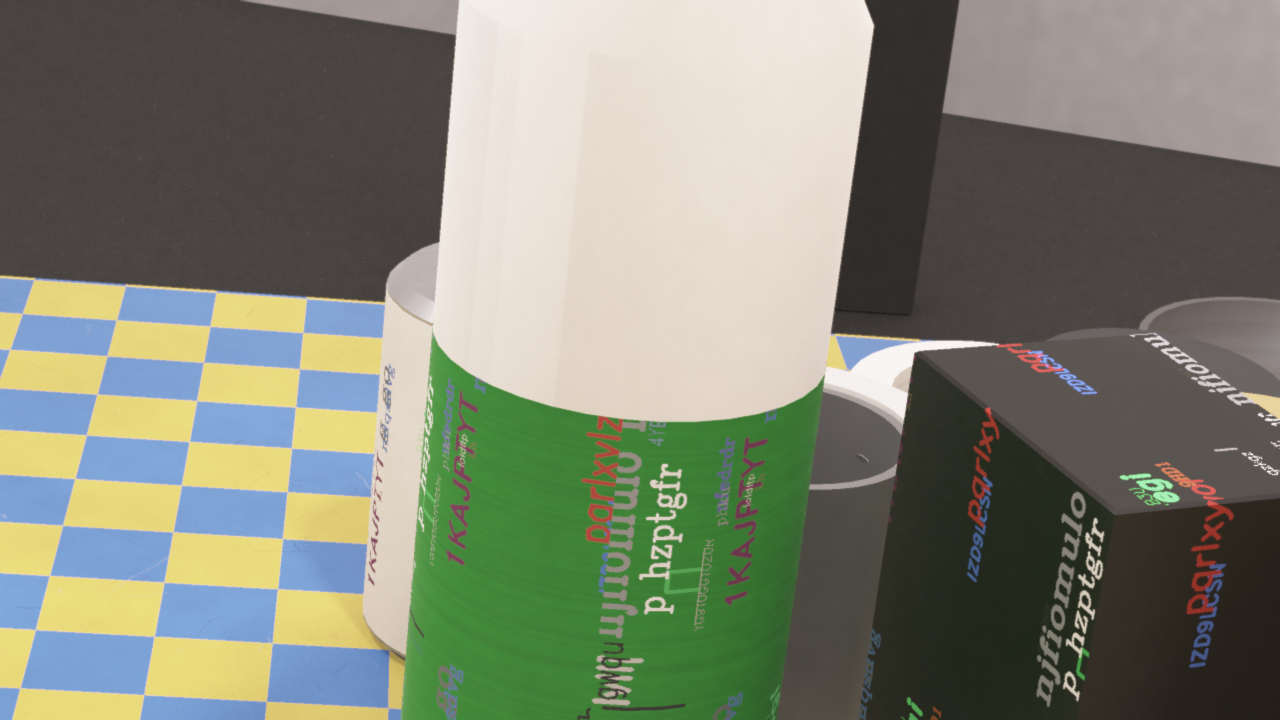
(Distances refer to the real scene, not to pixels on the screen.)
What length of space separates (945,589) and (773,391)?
0.071 m

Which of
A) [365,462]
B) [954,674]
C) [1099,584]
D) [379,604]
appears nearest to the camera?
[1099,584]

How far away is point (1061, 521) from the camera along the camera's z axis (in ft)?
1.927

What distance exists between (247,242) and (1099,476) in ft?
9.847

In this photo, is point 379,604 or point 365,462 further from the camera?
point 365,462

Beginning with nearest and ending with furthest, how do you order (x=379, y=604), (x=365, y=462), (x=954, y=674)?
(x=954, y=674)
(x=379, y=604)
(x=365, y=462)

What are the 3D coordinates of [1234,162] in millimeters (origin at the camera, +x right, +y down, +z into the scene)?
(902, -300, 4269)

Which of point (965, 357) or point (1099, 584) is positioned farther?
point (965, 357)

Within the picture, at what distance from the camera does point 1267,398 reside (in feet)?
2.371

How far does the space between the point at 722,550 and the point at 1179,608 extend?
0.318ft

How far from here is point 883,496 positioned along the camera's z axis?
72.3 cm

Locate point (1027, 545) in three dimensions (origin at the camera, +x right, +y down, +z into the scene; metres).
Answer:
(0.083, 0.040, 0.600)

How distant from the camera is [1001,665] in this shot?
2.012ft

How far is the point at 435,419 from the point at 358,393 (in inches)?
14.03

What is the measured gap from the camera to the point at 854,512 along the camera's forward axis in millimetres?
718

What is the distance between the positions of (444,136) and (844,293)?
759 mm

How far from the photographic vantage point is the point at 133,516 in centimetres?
86.5

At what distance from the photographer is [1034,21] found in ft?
14.010

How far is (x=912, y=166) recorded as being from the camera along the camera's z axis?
344.3cm

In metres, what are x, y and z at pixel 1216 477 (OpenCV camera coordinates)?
(0.121, 0.025, 0.590)

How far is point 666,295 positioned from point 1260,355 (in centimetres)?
53.7

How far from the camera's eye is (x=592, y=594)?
60.1 centimetres
